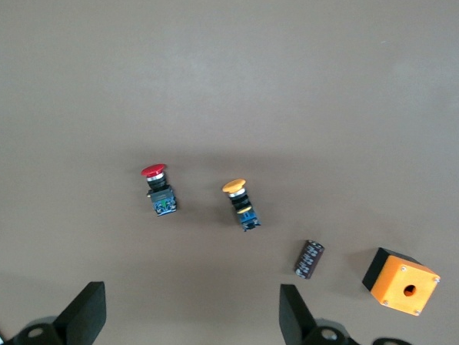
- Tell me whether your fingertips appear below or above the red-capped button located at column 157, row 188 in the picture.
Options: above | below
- below
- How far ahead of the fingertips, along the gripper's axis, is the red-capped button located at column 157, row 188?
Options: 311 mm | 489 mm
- 311 mm
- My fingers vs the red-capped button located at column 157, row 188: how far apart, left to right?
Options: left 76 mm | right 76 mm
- left 76 mm
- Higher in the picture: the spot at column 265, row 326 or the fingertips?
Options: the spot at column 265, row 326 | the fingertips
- the fingertips
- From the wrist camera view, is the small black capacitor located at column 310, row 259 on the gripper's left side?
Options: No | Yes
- No
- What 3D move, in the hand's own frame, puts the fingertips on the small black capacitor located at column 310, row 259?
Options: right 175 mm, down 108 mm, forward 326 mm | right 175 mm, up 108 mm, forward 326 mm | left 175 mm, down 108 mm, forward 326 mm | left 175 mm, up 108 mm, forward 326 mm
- right 175 mm, down 108 mm, forward 326 mm
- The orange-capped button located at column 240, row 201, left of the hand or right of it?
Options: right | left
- right
